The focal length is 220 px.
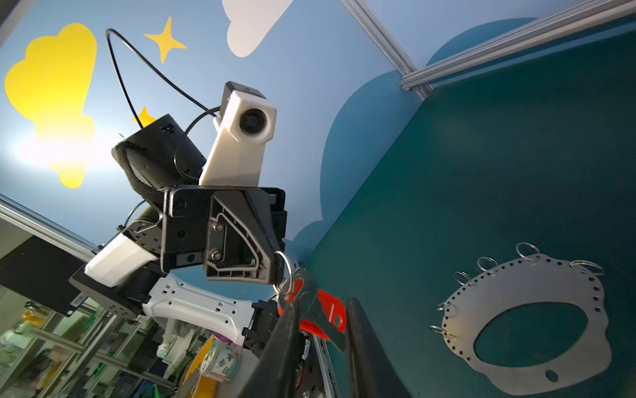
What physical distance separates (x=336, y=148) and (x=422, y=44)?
1.260ft

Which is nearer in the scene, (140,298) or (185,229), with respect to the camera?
(185,229)

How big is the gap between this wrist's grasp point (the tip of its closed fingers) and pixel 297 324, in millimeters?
17

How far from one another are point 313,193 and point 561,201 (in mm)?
591

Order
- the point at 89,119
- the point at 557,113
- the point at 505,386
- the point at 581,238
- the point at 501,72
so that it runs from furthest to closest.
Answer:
the point at 89,119
the point at 501,72
the point at 557,113
the point at 581,238
the point at 505,386

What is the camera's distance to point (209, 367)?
637mm

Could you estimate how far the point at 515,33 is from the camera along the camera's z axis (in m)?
0.427

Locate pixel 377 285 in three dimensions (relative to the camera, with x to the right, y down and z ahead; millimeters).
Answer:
(114, 194, 446)

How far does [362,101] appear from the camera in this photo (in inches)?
29.80

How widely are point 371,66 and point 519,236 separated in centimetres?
62.6

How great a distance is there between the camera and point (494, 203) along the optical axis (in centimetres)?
35.7

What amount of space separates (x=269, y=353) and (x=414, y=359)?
13.58 inches

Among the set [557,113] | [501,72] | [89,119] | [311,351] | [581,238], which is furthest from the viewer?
[89,119]

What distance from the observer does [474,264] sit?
0.327m

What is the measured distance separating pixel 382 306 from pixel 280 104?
0.580 m

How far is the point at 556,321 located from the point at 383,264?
262 mm

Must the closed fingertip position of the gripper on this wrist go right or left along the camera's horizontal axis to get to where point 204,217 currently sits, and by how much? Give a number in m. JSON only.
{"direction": "left", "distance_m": 0.091}

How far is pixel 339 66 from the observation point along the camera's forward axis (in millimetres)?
724

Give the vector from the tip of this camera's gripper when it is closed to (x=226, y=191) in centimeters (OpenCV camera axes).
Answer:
(-7.3, -4.3, 8.0)

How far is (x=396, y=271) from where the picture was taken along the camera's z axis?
0.429 m

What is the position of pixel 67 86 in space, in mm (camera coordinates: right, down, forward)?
(-655, -227, 576)

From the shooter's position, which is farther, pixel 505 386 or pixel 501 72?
pixel 501 72

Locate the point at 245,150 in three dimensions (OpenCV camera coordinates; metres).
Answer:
(-0.060, -0.023, 0.179)

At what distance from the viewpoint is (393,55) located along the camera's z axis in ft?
2.445

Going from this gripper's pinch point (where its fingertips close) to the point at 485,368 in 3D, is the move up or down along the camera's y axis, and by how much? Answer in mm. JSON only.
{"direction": "down", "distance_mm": 149}

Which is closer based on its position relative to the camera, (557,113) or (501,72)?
(557,113)

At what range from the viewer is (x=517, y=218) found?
0.318m
